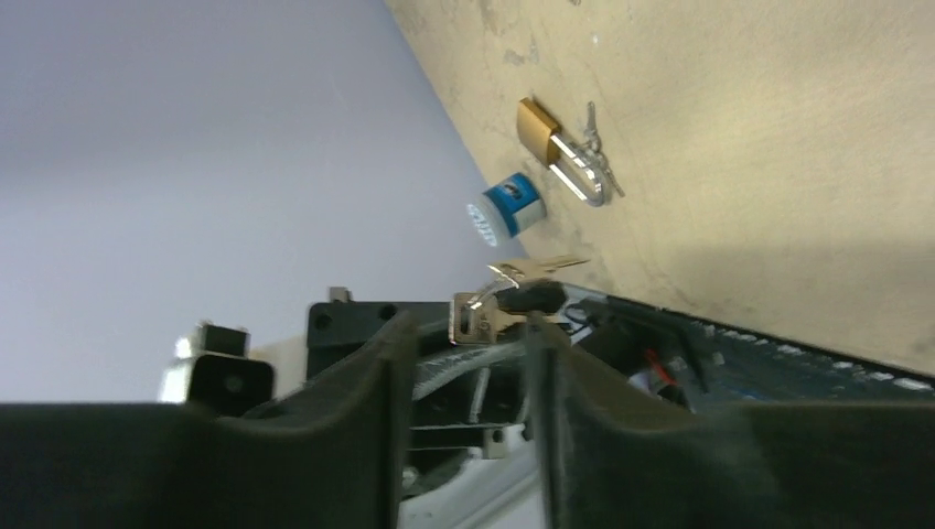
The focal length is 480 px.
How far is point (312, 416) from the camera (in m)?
0.07
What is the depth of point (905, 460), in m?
0.03
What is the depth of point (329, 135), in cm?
69.7
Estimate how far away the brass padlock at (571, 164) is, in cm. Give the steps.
True size ≈ 11.5 cm
Edges: (518, 111), (606, 199)
Size in pixels = √((606 - 518)² + (199 - 111)²) = 124 px
Depth = focal length × true size / size in pixels = 480 × 11.5 / 124 = 44.5 cm
